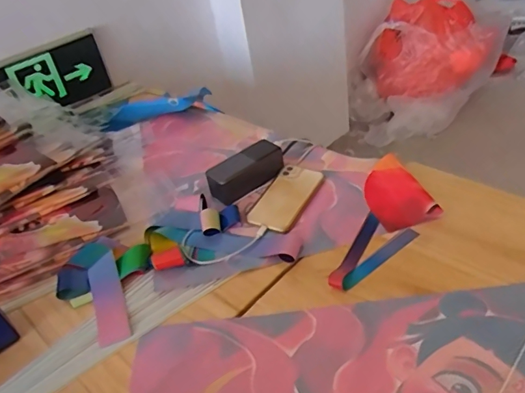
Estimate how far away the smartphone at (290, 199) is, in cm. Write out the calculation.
Edges: (306, 169), (265, 228)
Physical size across the view ≈ 11.8 cm
Size in the image = sqrt((306 - 265)^2 + (228 - 169)^2) = 72 px
Focal length ≈ 470 px
Depth = focal length * physical size / size in the image = 470 * 11.8 / 72 = 77.0 cm
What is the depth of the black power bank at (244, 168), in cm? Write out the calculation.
Edges: (210, 193), (281, 150)
Physical size across the view ≈ 14.3 cm
Size in the image = sqrt((281 - 210)^2 + (193 - 150)^2) = 83 px
Depth = focal length * physical size / size in the image = 470 * 14.3 / 83 = 81.0 cm
